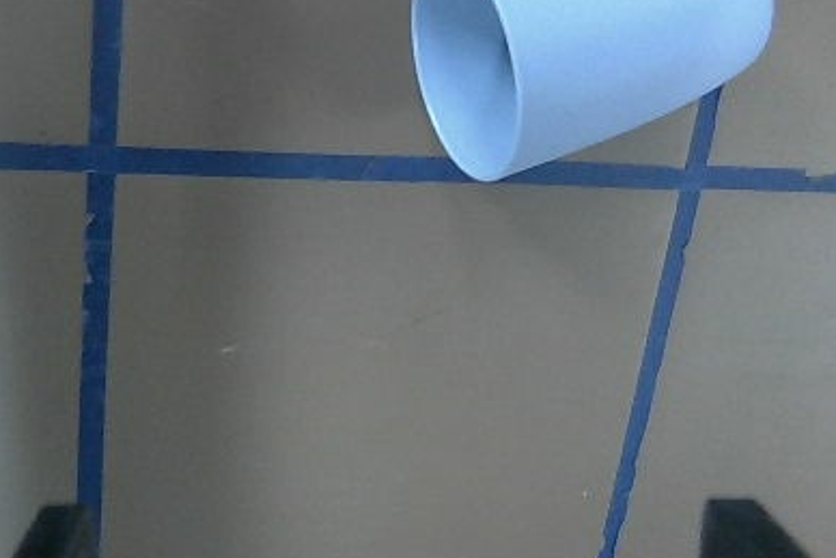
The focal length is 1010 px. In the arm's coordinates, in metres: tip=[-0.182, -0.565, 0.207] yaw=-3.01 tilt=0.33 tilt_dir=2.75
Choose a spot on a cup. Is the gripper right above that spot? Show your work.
Cup: pixel (556, 37)
Going straight down, the gripper lands at: (189, 171)
Offset right in the image: about 0.104 m
Offset up in the image: about 0.050 m
Image right, in the arm's axes = (cos(yaw), sin(yaw)) = (cos(-3.01), sin(-3.01)) = (-0.991, -0.131)
Image up, in the arm's axes = (-sin(yaw), cos(yaw)) = (0.131, -0.991)
Move = offset right * image right + offset up * image up = 0.104 * (-0.991, -0.131) + 0.050 * (0.131, -0.991) = (-0.097, -0.063) m
New position = tip + move = (-0.182, -0.565) + (-0.097, -0.063) = (-0.279, -0.628) m
Length of the move = sqrt((-0.097)^2 + (-0.063)^2) = 0.116 m
Lined up (within 0.02 m)? 0.116 >= 0.02, so no
